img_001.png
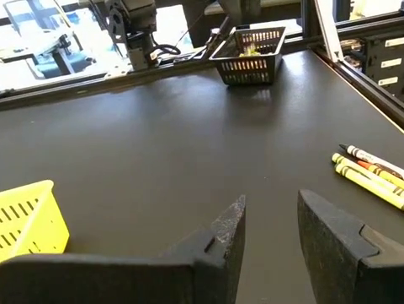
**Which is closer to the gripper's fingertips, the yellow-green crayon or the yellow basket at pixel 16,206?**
yellow-green crayon

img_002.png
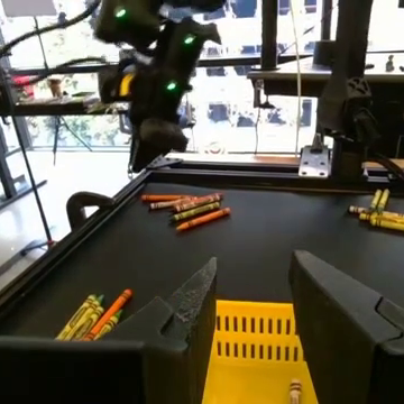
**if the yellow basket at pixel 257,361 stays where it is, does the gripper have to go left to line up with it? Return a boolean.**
False

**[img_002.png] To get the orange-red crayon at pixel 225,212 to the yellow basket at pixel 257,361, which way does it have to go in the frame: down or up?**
down

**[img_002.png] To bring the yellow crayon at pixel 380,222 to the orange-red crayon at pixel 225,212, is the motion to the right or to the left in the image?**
left

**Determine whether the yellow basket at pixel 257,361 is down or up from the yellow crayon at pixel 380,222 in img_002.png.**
down

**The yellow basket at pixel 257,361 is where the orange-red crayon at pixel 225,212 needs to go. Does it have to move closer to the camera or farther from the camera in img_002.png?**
closer

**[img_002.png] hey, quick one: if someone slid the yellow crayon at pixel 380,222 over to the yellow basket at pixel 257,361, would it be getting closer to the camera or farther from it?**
closer

